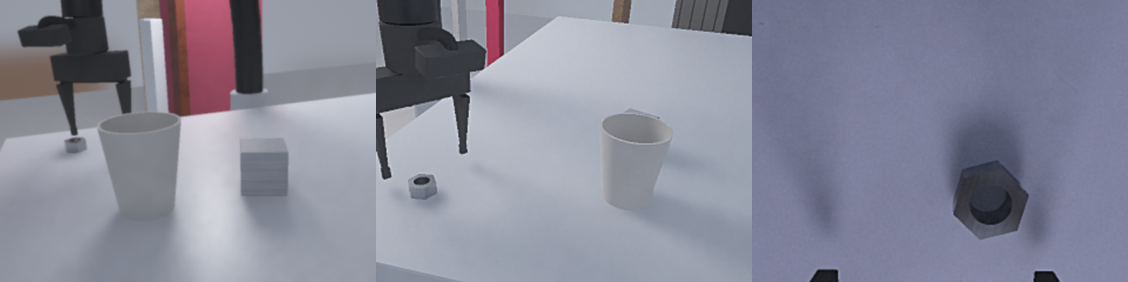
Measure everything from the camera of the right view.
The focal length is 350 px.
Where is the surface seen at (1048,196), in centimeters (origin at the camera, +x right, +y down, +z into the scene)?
(5.7, 2.9, 18.1)

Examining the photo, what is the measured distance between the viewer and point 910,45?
16.9cm

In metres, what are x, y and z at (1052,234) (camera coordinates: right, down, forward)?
(0.060, 0.050, 0.184)

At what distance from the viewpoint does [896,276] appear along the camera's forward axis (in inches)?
7.51

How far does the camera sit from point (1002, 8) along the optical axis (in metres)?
0.165

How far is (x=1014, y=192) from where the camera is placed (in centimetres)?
16.3

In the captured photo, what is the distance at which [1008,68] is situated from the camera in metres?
0.170

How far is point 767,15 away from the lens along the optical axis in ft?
0.551

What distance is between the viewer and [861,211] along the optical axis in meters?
0.184

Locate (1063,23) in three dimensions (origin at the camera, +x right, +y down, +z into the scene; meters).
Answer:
(0.058, -0.055, 0.165)

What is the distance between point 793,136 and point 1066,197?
14.3 centimetres

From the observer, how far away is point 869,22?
0.549 ft

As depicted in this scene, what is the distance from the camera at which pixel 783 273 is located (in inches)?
7.55

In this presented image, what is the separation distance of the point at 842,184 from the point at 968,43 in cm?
9.5
